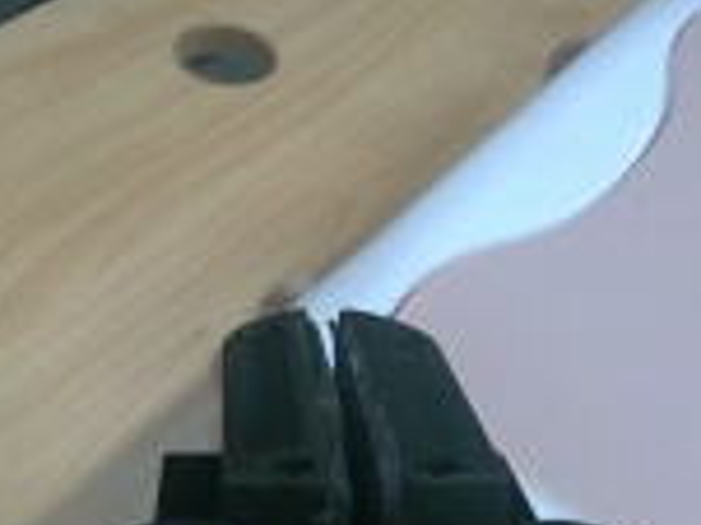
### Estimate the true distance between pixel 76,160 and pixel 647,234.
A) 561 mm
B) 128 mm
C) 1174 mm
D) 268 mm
D)

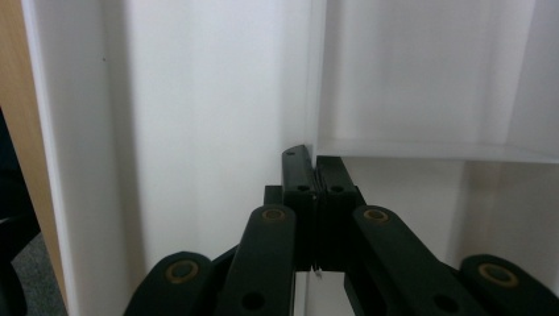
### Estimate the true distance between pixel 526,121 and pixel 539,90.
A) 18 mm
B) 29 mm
A)

